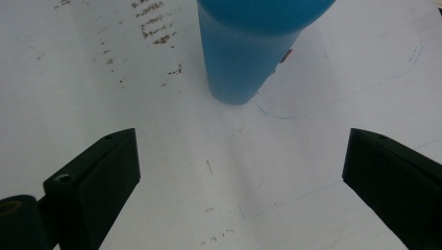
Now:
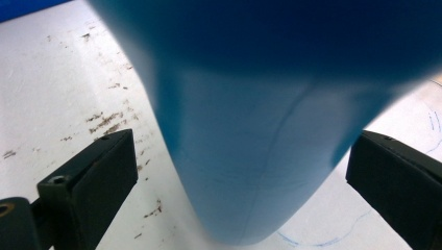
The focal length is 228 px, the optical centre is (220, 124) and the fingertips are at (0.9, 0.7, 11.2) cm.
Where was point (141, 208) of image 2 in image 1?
[167, 67]
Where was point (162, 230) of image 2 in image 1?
[179, 85]
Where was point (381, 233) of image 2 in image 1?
[324, 121]
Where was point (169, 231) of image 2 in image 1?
[184, 87]
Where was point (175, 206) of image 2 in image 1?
[192, 71]
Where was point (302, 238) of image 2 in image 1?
[271, 110]
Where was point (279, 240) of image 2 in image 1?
[256, 108]
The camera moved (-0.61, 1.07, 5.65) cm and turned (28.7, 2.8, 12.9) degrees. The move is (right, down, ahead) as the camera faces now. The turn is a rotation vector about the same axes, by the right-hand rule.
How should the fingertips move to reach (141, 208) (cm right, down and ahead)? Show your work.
Match in image 1: (167, 67)
Lens distortion: small
Without the rotation = (167, 67) rotated by (-28.7, -2.8, -12.9) degrees = (156, 198)
Disparity in x = 156 - 141 = 15 px
Pixels from centre = 156 - 220 = -64 px
Depth = (focal length · move right - pixels from centre · move ahead) / disparity = (228 · (-0.61) - (-64) · 5.65) / 15 = (-139.08 - (-361.6)) / 15 = 222.52 / 15 = 14.8 cm
Right of the camera = (x - centre x) · depth / focal length = (141 - 220) · 14.8 / 228 = -5.1 cm
Down from the camera = (y - centre y) · depth / focal length = (208 - 124) · 14.8 / 228 = 5.5 cm
Offset = (right, down, depth) - fingertips = (-5.1, 5.5, 14.8) - (0.9, 0.7, 11.2) = (-6.0, 4.8, 3.6) cm
Is that point where the fingertips would close? no
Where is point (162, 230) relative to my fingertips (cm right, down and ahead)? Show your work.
Match in image 1: (179, 85)
Lens distortion: small, but there's too little parallax to triangulate reliably
Depth by eye ≈ 15.0 cm
Right of the camera = (x - centre x) · depth / focal length = (162 - 220) · 15.0 / 228 = -3.8 cm
Down from the camera = (y - centre y) · depth / focal length = (230 - 124) · 15.0 / 228 = 7.0 cm
Offset = (right, down, depth) - fingertips = (-3.8, 7.0, 15.0) - (0.9, 0.7, 11.2) = (-4.7, 6.3, 3.8) cm
Is that point where the fingertips would close? no
